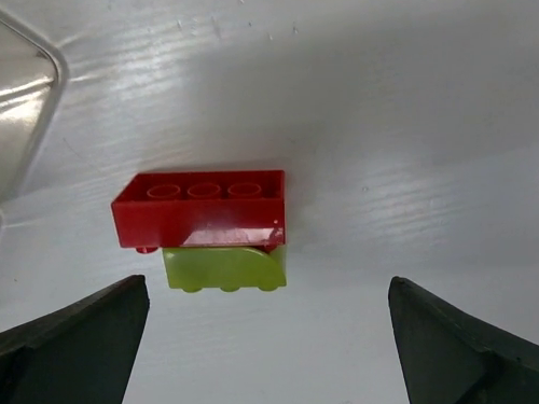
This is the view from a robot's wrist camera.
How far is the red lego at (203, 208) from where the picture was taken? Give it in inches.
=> 6.1 inches from the camera.
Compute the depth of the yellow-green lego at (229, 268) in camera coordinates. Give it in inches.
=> 6.5 inches, roughly.
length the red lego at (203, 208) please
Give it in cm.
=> 6.3 centimetres.
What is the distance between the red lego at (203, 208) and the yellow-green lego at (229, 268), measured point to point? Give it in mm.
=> roughly 27 millimetres
